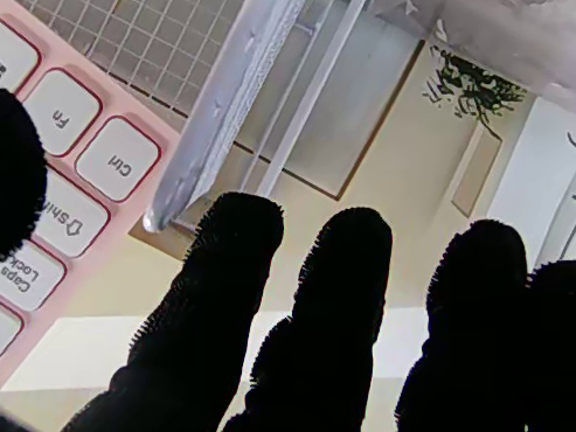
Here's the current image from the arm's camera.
**Question:** I'd like to know how much farther point (463, 181) is than point (5, 139) from where the camera is. Report lengths in centimeters. Answer in JSON.
**Answer:** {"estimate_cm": 41.3}

**Question:** What depth does the camera see point (535, 220) at? Report lengths in centimeters. Answer in JSON.
**Answer:** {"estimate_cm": 51.5}

**Question:** What's nearer the camera in this picture, point (290, 208) or point (141, 129)? Answer in JSON.
**Answer:** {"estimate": "point (141, 129)"}

**Question:** Range to point (415, 103)? Report lengths in centimeters. Answer in JSON.
**Answer:** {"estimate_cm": 49.1}

**Question:** What's the distance from my viewpoint to point (427, 218)? Report lengths in centimeters. Answer in JSON.
**Answer:** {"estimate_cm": 48.8}

